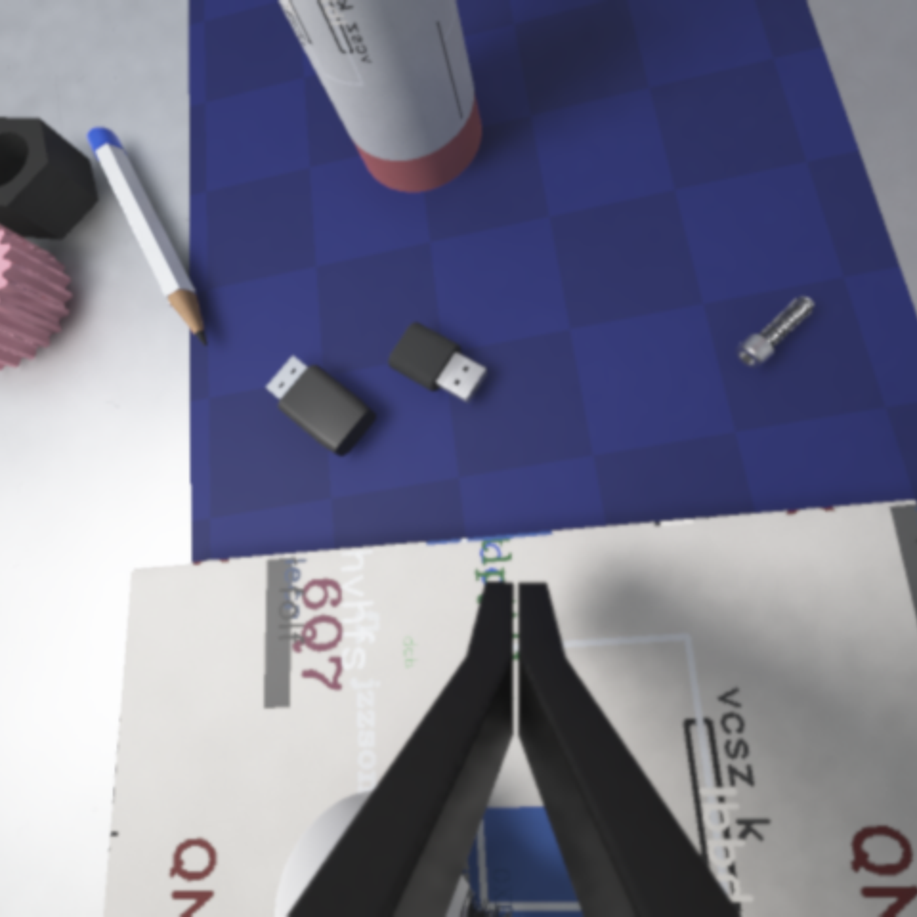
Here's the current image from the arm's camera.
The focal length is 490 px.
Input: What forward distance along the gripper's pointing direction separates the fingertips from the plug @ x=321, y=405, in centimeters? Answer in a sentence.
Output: The approach-axis offset between the TCP and the plug @ x=321, y=405 is 7.0 cm.
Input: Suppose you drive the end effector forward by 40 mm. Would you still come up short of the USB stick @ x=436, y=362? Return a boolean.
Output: True
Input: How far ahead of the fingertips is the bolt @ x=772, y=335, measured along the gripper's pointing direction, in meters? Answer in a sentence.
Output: Projected onto the approach axis, the distance from the fingertips to the bolt @ x=772, y=335 comes to 0.069 m.
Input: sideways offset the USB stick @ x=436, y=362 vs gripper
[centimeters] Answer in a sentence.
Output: The lateral move that lines the hand up with the USB stick @ x=436, y=362 is 2.6 cm left.
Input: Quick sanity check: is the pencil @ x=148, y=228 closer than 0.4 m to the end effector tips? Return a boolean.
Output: True
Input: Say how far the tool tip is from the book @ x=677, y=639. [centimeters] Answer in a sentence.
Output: The separation between the fingertips and the book @ x=677, y=639 measures 4.7 cm.
